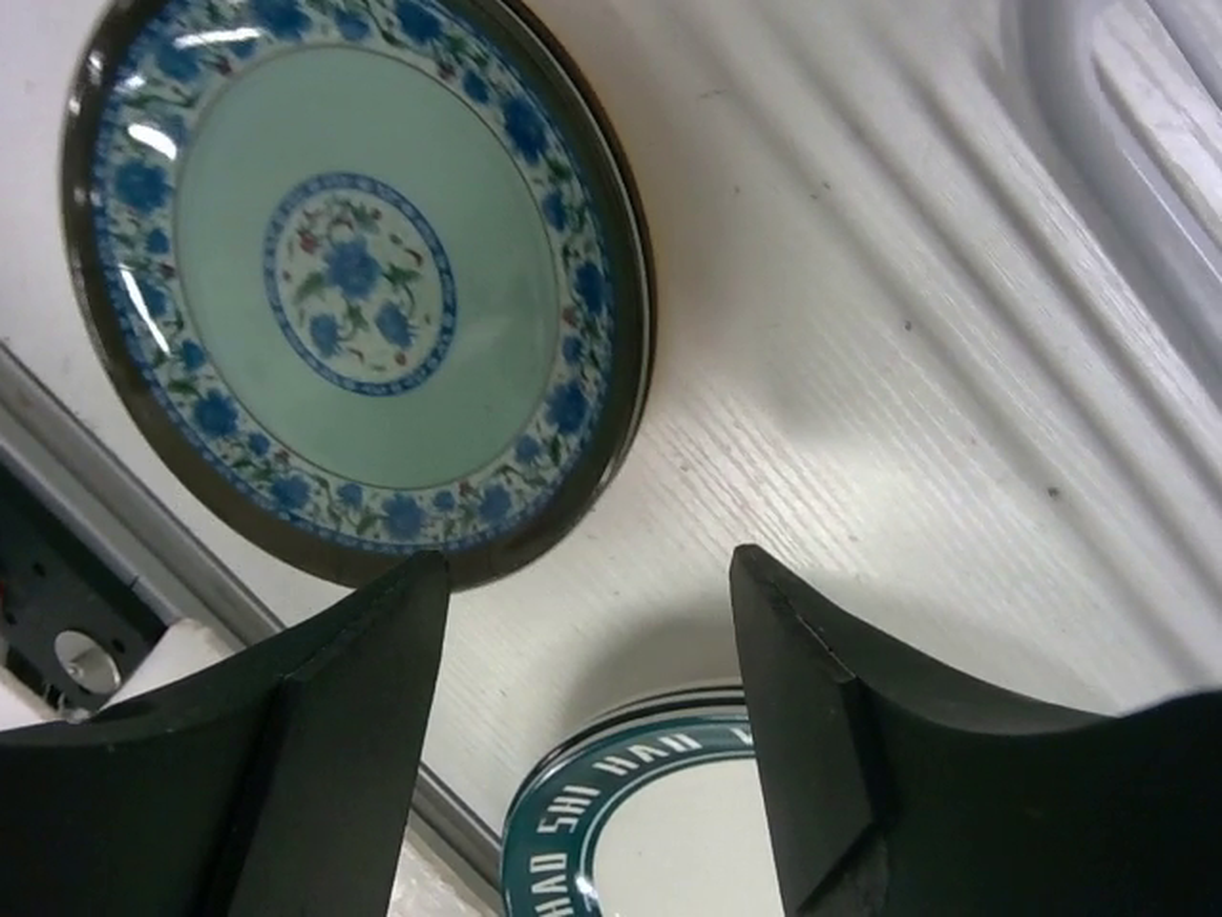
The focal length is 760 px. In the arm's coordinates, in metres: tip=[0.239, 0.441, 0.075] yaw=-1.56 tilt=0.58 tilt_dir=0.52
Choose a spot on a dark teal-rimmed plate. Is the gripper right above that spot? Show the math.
Dark teal-rimmed plate: at (358, 247)
Going straight down, the gripper lands at: (649, 476)
Gap right in the picture: about -0.069 m
Gap up in the picture: about 0.056 m
Picture right, in the arm's axes = (cos(yaw), sin(yaw)) = (cos(-1.56), sin(-1.56)) = (0.011, -1.000)
Picture up, in the arm's axes = (-sin(yaw), cos(yaw)) = (1.000, 0.011)
Move = gap right * picture right + gap up * picture up = -0.069 * (0.011, -1.000) + 0.056 * (1.000, 0.011) = (0.055, 0.070) m
Target = tip + move = (0.239, 0.441) + (0.055, 0.070) = (0.294, 0.511) m
Length of the move = sqrt(0.055^2 + 0.070^2) = 0.089 m
Lined up (within 0.02 m)? 0.089 >= 0.02, so no
